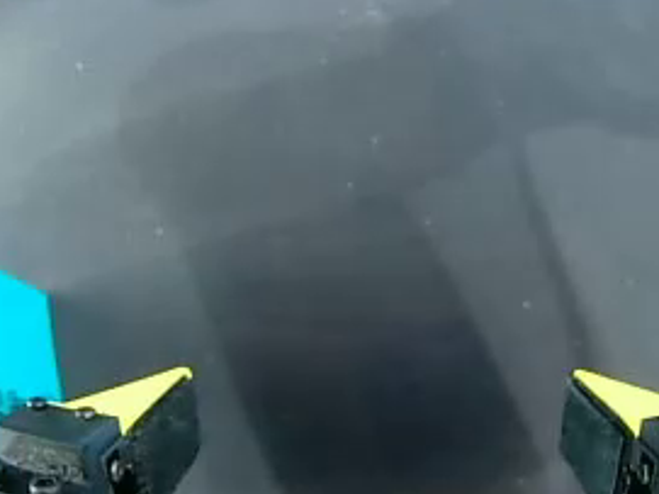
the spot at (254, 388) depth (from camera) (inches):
12.1
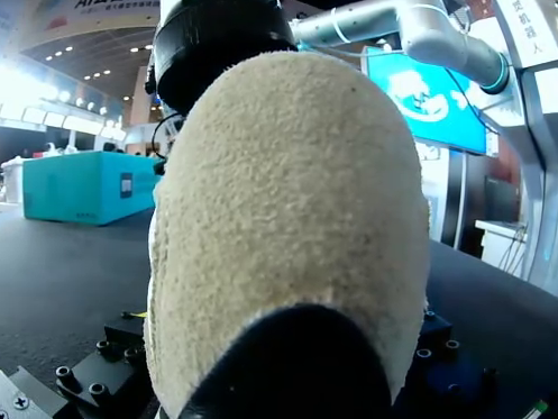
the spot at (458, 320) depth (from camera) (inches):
5.3
